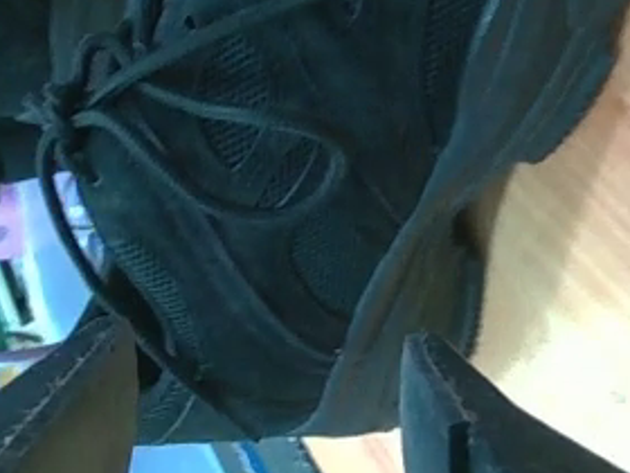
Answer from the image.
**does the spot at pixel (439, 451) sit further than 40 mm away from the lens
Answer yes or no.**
Yes.

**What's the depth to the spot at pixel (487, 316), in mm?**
282

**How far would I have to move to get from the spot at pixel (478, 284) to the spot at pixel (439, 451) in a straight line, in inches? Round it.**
7

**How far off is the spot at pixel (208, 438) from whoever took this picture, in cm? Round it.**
28

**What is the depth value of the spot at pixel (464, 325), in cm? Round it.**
28

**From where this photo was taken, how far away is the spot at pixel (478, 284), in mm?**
276

